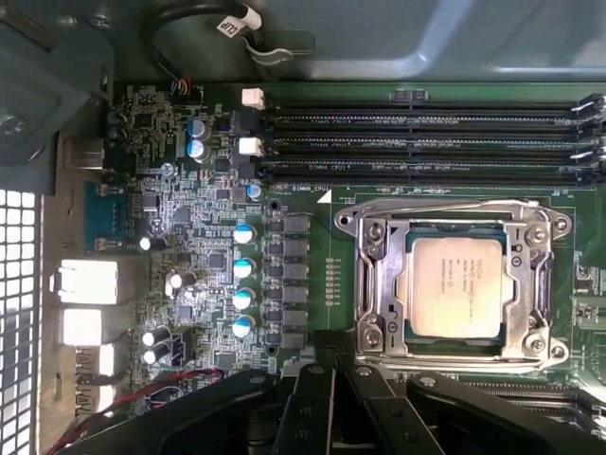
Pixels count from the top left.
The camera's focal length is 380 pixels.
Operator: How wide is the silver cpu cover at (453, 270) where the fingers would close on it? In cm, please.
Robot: Around 8 centimeters.
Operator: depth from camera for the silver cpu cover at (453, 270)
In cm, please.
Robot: Around 16 centimeters.
